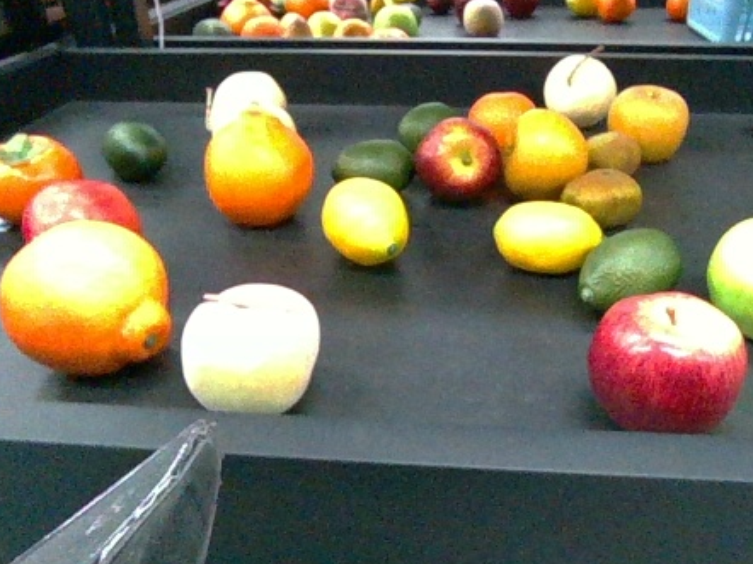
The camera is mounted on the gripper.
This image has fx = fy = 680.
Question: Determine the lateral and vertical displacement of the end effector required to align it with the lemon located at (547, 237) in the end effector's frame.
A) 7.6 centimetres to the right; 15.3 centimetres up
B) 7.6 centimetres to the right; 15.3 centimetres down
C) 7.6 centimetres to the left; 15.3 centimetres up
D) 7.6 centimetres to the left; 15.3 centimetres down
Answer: B)

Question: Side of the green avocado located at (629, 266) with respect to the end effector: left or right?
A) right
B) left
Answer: A)

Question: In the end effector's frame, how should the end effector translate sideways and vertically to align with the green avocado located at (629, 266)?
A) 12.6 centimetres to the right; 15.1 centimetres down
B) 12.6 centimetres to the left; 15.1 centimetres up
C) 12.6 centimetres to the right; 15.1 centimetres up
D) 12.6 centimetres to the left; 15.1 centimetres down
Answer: A)

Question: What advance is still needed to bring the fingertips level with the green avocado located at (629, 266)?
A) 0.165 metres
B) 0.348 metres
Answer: B)

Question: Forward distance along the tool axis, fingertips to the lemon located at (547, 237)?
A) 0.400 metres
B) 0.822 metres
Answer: A)

